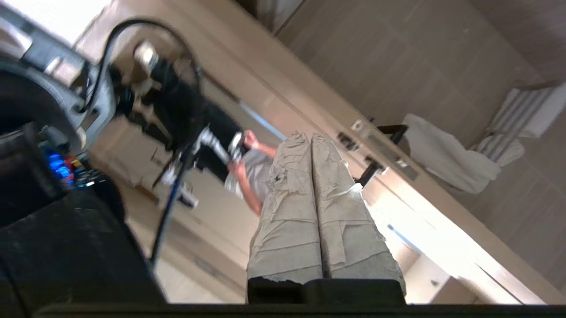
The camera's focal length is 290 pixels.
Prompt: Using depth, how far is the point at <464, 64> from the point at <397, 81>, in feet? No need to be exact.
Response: Roughly 1 foot.

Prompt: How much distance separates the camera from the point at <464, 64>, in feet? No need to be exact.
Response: Roughly 4 feet.

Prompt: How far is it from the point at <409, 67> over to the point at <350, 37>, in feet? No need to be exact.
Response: Roughly 1 foot.

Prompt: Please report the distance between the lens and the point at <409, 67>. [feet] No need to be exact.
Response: Roughly 4 feet.

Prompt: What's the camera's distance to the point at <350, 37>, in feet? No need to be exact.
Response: Roughly 4 feet.

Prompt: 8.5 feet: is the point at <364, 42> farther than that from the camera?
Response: No.

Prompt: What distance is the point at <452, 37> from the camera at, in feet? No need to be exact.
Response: Roughly 4 feet.

